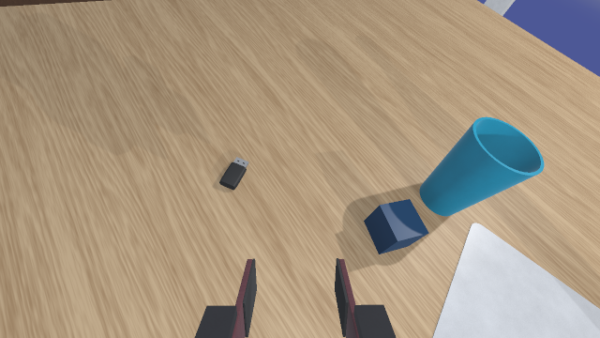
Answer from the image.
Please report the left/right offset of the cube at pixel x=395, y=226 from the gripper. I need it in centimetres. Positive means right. +9.0
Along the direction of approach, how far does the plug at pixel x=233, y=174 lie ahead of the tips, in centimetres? 12.1
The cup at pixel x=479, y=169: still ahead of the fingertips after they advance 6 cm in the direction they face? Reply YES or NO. YES
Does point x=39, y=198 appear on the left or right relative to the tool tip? left
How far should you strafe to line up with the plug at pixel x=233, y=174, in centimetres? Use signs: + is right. -6.2
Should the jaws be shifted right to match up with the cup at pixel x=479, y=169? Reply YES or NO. YES
